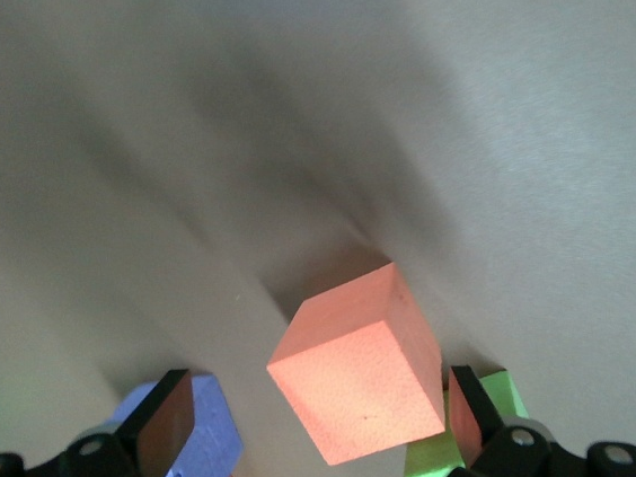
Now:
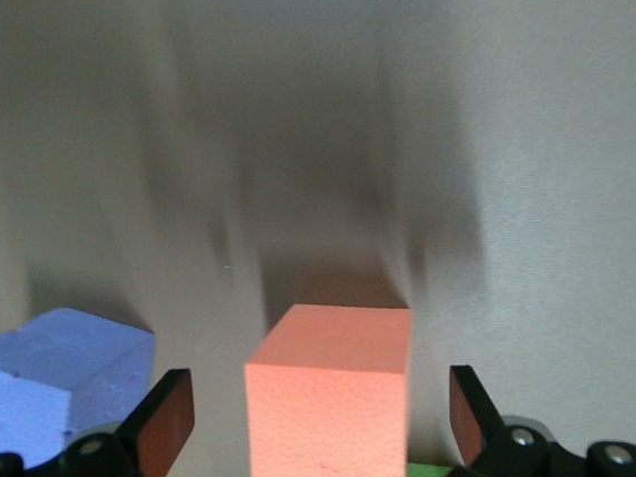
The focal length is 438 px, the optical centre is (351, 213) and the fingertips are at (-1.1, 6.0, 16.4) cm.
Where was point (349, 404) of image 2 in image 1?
[356, 361]
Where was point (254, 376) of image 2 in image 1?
[278, 372]
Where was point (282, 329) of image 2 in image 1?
[294, 326]
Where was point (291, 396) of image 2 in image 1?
[312, 375]
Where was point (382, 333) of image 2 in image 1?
[370, 293]
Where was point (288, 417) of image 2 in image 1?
[318, 392]
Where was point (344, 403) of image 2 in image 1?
[352, 362]
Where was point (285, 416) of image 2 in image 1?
[316, 392]
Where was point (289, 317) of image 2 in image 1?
[299, 313]
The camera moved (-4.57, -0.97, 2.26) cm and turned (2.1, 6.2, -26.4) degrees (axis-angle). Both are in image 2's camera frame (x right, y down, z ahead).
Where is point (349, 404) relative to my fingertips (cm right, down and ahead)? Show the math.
Match in image 1: (356, 361)
Lens distortion: small
Corrected for the turn = (356, 361) rotated by (-2.1, -6.2, 26.4) degrees = (238, 356)
Shift in x = 238 - 349 = -111 px
Pixels from centre = 238 - 351 = -113 px
Depth = (focal length × move right - pixels from centre × move ahead) / shift = (438 × (-4.57) - (-113) × 2.26) / (-111) = (-2001.66 - (-255.38)) / (-111) = -1746.28 / (-111) = 15.7 cm
Right of the camera = (x - centre x) × depth / focal length = (349 - 351) × 15.7 / 438 = -0.1 cm
Down from the camera = (y - centre y) × depth / focal length = (404 - 213) × 15.7 / 438 = 6.8 cm
From the fingertips = (right, down, depth) - fingertips = (-0.1, 6.8, 15.7) - (-1.1, 6.0, 16.4) = (1.0, 0.8, -0.7) cm
Between the fingers? yes
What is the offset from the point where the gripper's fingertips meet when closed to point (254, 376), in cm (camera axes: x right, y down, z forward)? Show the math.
Match in image 1: (278, 372)
Lens distortion: small
Corrected for the turn = (278, 372) rotated by (-2.1, -6.2, 26.4) degrees = (158, 333)
Shift in x = 158 - 254 = -96 px
Pixels from centre = 158 - 351 = -193 px
Depth = (focal length × move right - pixels from centre × move ahead) / shift = (438 × (-4.57) - (-193) × 2.26) / (-96) = (-2001.66 - (-436.18)) / (-96) = -1565.48 / (-96) = 16.3 cm
Right of the camera = (x - centre x) × depth / focal length = (254 - 351) × 16.3 / 438 = -3.6 cm
Down from the camera = (y - centre y) × depth / focal length = (376 - 213) × 16.3 / 438 = 6.1 cm
From the fingertips = (right, down, depth) - fingertips = (-3.6, 6.1, 16.3) - (-1.1, 6.0, 16.4) = (-2.5, 0.1, -0.1) cm
Between the fingers? maybe
